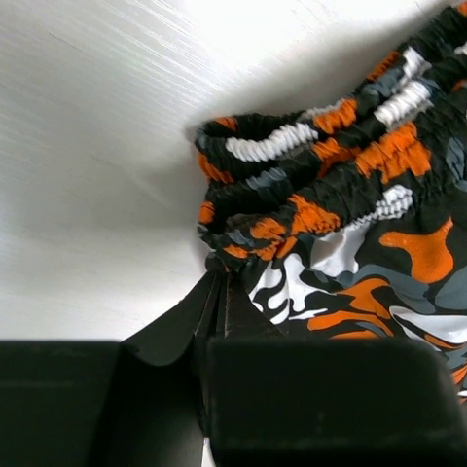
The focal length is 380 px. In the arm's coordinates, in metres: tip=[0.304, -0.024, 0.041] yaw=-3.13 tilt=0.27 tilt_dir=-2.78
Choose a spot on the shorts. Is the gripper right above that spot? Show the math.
Shorts: pixel (418, 195)
Where the gripper would land: (207, 224)
Error right in the image: about 0.068 m
Error up in the image: about 0.036 m
Image right, in the arm's axes = (cos(yaw), sin(yaw)) = (cos(-3.13), sin(-3.13)) = (-1.000, -0.012)
Image up, in the arm's axes = (-sin(yaw), cos(yaw)) = (0.012, -1.000)
Move = error right * image right + error up * image up = 0.068 * (-1.000, -0.012) + 0.036 * (0.012, -1.000) = (-0.068, -0.037) m
New position = tip + move = (0.304, -0.024) + (-0.068, -0.037) = (0.236, -0.061) m
Length of the move = sqrt((-0.068)^2 + (-0.037)^2) = 0.077 m
Lined up (within 0.02 m)? 0.077 >= 0.02, so no
